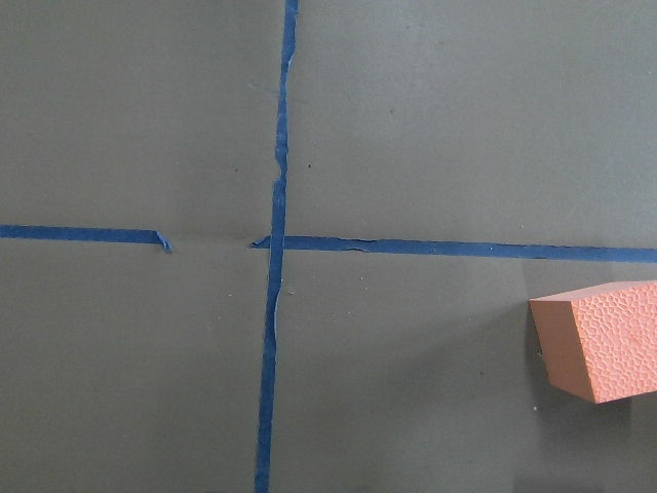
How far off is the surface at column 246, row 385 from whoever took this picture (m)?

Looks like 0.338 meters.

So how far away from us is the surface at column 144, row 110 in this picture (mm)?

Approximately 359 millimeters.

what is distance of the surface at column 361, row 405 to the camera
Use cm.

Depth: 33.4 centimeters.

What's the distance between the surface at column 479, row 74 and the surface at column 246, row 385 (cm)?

28.5 centimeters

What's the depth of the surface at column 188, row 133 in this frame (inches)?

It's 14.0 inches away.

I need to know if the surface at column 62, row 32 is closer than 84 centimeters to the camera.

yep

